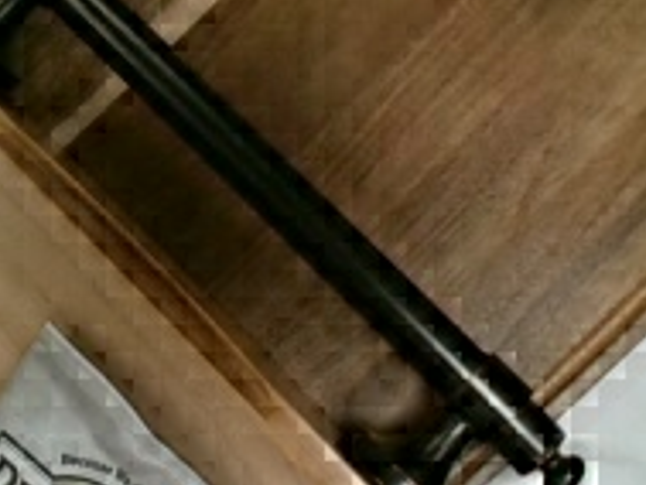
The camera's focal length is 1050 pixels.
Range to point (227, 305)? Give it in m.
0.435 m.
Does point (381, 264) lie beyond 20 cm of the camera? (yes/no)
Yes.
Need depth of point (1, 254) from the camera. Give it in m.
0.427 m.
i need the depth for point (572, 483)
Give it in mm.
360 mm.
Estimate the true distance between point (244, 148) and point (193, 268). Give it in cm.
8.3 cm.
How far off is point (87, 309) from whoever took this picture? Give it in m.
0.422 m.
